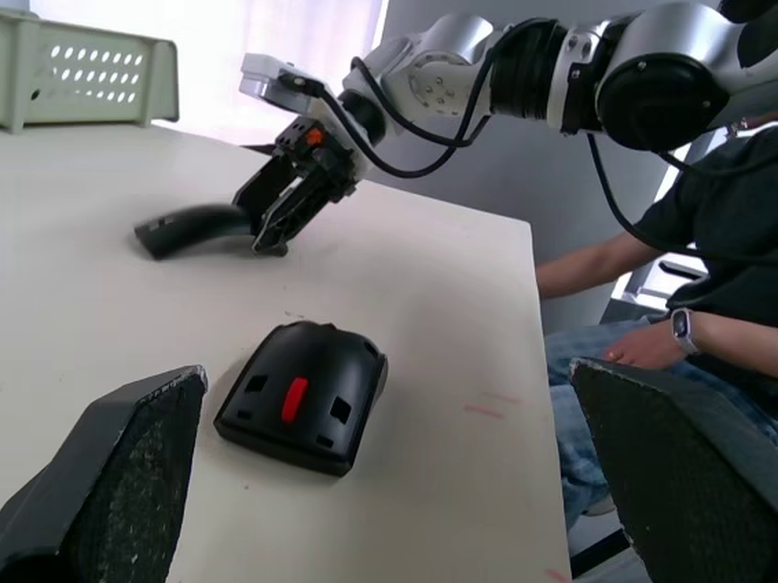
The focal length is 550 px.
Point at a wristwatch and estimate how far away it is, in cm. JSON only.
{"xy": [682, 318], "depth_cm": 83.2}
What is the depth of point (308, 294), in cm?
36.1
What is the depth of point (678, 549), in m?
0.073
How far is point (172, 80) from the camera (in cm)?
75.3
